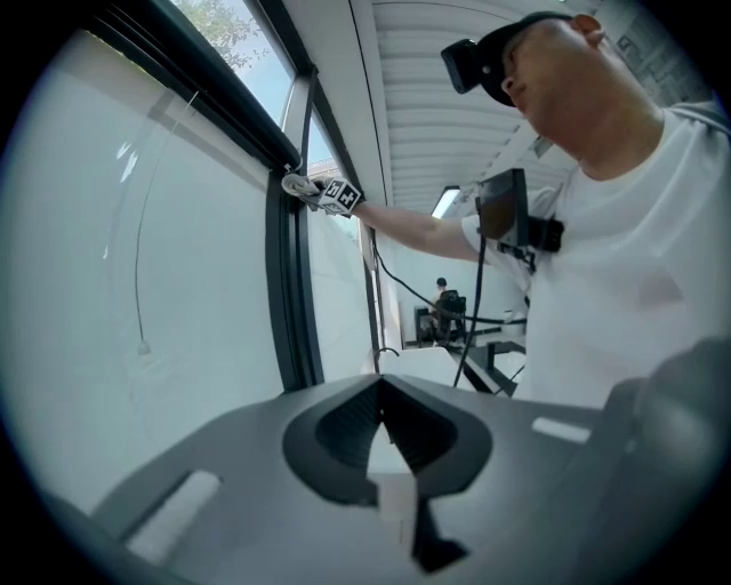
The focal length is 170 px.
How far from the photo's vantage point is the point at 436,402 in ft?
0.21

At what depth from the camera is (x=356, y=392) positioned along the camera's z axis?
0.08 m

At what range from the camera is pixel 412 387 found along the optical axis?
8.2 cm

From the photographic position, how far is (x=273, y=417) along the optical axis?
0.05 meters

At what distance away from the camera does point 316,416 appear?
56 millimetres

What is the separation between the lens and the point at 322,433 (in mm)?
54

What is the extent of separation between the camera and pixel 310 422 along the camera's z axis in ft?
0.17

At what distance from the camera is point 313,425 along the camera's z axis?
51mm
